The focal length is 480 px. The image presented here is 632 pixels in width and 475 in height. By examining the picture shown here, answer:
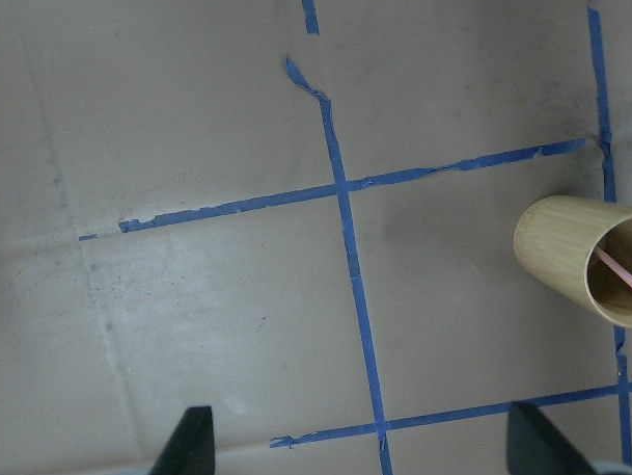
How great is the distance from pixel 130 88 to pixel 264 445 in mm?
362

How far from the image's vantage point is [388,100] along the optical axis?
0.420 meters

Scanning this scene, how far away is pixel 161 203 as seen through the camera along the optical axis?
17.48 inches

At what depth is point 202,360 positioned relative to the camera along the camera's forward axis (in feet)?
1.537

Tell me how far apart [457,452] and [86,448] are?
1.227 feet

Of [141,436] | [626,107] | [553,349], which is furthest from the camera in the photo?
[141,436]

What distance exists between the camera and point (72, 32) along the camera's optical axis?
422 millimetres

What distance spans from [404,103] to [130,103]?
243 millimetres

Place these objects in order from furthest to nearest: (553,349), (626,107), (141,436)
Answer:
(141,436) → (553,349) → (626,107)

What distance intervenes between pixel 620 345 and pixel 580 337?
39 millimetres

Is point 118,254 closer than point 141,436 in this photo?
Yes

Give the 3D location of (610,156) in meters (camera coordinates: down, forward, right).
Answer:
(-0.072, 0.420, 0.262)

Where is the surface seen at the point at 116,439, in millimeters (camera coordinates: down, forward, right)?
(203, 487, -201)

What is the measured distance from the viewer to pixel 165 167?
438 mm

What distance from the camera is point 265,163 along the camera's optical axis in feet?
1.423

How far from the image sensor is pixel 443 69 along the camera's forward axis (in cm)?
41.4

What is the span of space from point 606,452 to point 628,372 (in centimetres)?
8.6

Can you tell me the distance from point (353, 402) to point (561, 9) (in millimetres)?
400

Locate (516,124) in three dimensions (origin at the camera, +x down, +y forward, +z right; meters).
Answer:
(-0.100, 0.419, 0.176)

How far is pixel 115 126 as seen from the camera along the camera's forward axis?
43.4cm

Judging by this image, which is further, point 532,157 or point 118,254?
point 118,254

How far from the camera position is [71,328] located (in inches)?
18.45

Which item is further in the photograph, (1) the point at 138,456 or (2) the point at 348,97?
(1) the point at 138,456
